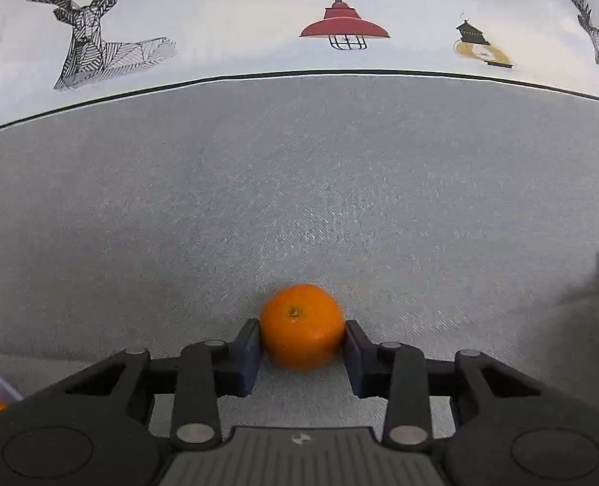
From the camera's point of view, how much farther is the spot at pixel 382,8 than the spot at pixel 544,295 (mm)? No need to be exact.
112
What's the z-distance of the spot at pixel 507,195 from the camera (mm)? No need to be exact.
210
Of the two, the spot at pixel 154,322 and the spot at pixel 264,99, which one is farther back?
spot at pixel 264,99
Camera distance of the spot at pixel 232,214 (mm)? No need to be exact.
199
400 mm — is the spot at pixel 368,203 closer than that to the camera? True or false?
true
